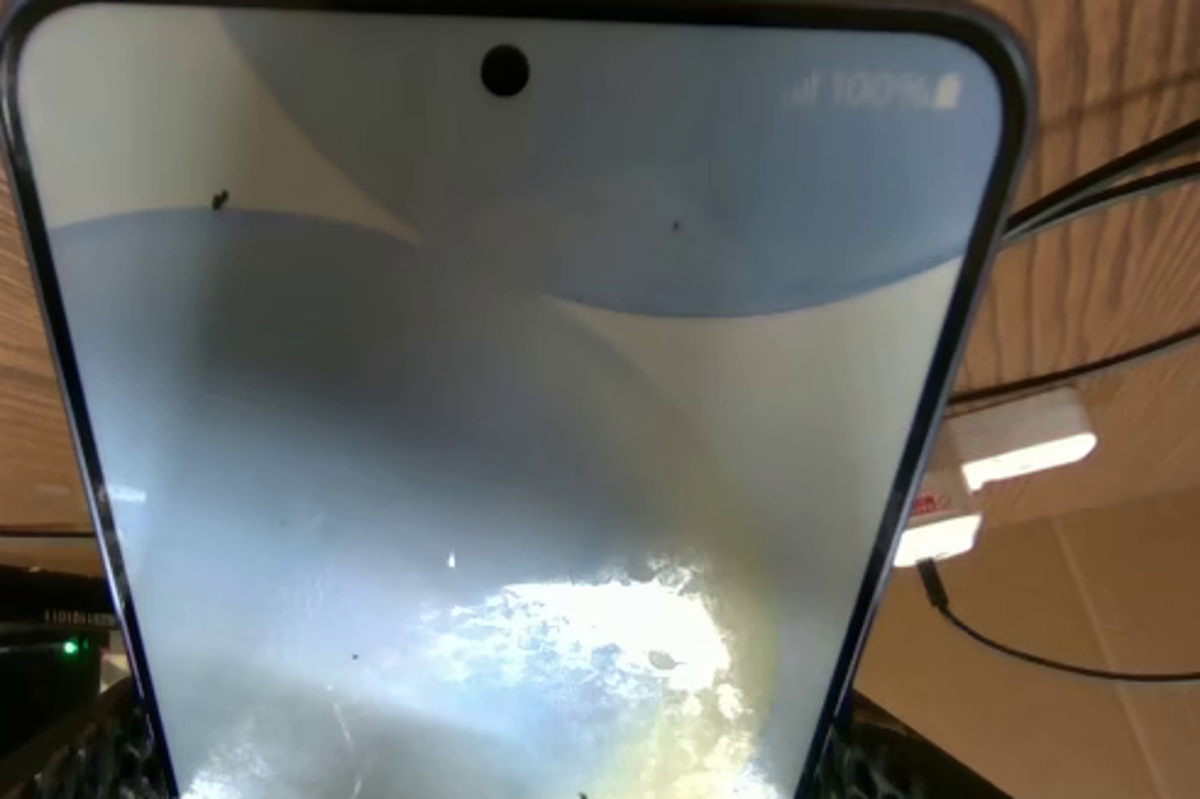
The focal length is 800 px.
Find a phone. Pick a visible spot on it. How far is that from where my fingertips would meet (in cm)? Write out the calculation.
Where the fingertips would meet: pixel (493, 722), depth ≈ 9.5 cm
Phone: pixel (512, 269), depth ≈ 6.3 cm
Forward = object depth - fingertip depth = 6.3 - 9.5 = -3.2 cm
Right of the fingertips ≈ 0.2 cm
Down from the fingertips ≈ -4.7 cm
Total distance = √(forward² + right² + down²) = √((-3.2)² + 0.2² + (-4.7)²) = 5.7 cm
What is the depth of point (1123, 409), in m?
0.41
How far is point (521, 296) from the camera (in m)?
0.06
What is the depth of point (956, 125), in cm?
5.6
